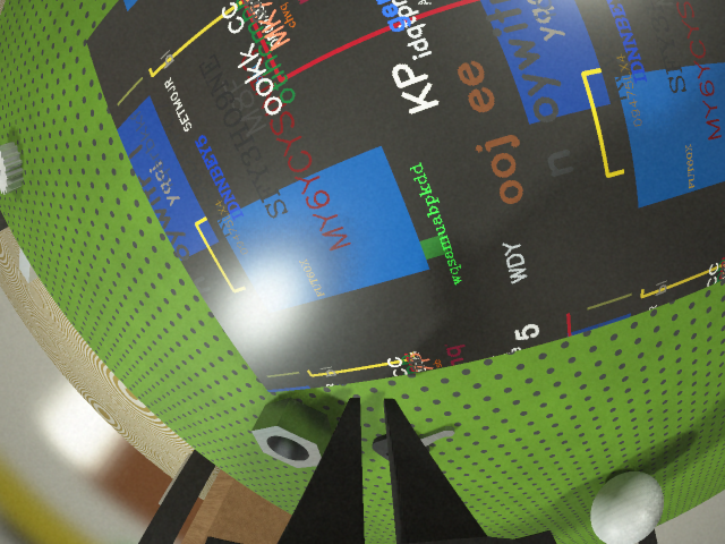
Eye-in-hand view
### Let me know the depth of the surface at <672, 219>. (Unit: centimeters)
5.9 centimeters.

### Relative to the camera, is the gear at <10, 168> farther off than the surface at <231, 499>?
No.

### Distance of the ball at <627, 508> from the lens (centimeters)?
12.2 centimeters.

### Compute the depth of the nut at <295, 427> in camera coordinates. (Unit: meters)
0.154 meters.

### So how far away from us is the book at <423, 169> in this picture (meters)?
0.070 meters.

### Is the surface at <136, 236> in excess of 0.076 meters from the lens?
Yes.

